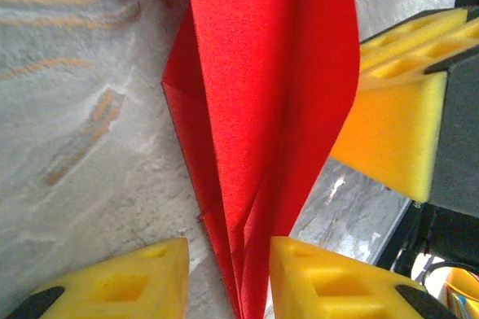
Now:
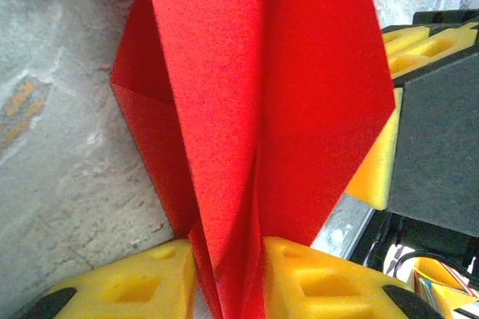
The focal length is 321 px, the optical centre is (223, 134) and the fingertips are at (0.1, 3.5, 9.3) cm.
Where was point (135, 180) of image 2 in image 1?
[184, 176]
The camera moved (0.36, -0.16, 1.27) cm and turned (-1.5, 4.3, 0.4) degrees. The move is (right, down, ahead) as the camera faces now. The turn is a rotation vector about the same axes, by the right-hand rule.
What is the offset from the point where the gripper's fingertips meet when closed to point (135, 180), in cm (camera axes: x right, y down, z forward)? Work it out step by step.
In image 1: (184, 176)
Lens distortion: small
With the camera's turn undone = (184, 176) rotated by (1.5, -4.3, -0.4) degrees = (160, 168)
Parallax in x = 160 - 135 = 25 px
Pixels from centre = 160 - 223 = -63 px
Depth = (focal length × move right - pixels from centre × move ahead) / parallax = (321 × 0.36 - (-63) × 1.27) / 25 = (115.56 - (-80.01)) / 25 = 195.57 / 25 = 7.8 cm
Right of the camera = (x - centre x) × depth / focal length = (135 - 223) × 7.8 / 321 = -2.1 cm
Down from the camera = (y - centre y) × depth / focal length = (180 - 134) × 7.8 / 321 = 1.1 cm
Offset = (right, down, depth) - fingertips = (-2.1, 1.1, 7.8) - (0.1, 3.5, 9.3) = (-2.2, -2.4, -1.5) cm
Would closing now pinch that exact spot? no
